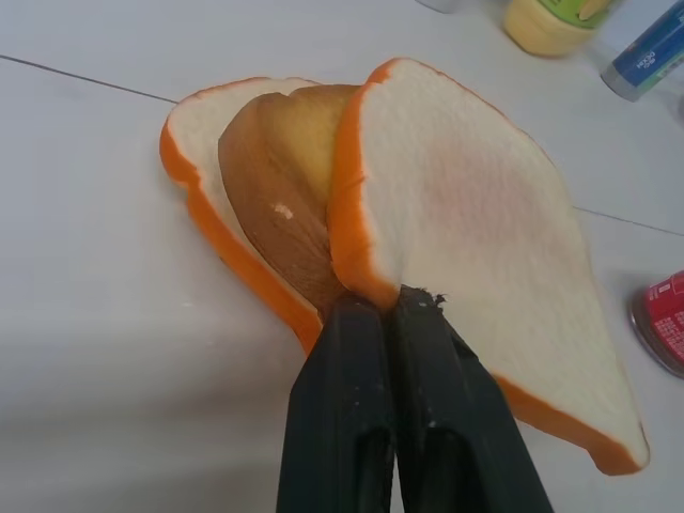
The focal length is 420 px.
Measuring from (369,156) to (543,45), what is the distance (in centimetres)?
42.6

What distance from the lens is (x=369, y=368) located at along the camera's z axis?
2.57 inches

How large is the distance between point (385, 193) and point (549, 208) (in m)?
0.081

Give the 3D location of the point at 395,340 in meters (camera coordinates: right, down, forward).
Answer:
(0.009, 0.015, 0.077)

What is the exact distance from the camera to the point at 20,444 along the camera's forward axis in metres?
0.098

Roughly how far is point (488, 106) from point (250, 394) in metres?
0.139

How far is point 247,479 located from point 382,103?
117 millimetres

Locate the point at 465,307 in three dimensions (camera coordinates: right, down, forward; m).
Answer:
(0.032, 0.013, 0.110)

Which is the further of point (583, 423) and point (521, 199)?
point (521, 199)

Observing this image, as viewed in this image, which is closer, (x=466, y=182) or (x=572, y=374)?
(x=572, y=374)

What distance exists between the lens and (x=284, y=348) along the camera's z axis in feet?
0.456

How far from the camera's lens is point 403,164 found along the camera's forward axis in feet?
0.397

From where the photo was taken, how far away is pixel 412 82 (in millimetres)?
148

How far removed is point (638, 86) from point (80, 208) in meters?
0.565

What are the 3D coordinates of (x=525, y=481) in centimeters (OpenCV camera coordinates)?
(2.4, 3.0, 5.5)

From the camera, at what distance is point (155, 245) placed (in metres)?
0.139

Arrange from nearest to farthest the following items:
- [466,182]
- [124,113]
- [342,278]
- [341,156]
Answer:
[342,278]
[341,156]
[466,182]
[124,113]

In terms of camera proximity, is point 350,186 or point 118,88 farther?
point 118,88

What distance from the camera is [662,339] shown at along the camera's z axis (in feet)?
0.744

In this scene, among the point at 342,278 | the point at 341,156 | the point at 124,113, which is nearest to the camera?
the point at 342,278

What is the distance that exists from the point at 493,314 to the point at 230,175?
0.263 feet

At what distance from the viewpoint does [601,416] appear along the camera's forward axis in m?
0.111

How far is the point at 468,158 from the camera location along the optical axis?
143 millimetres
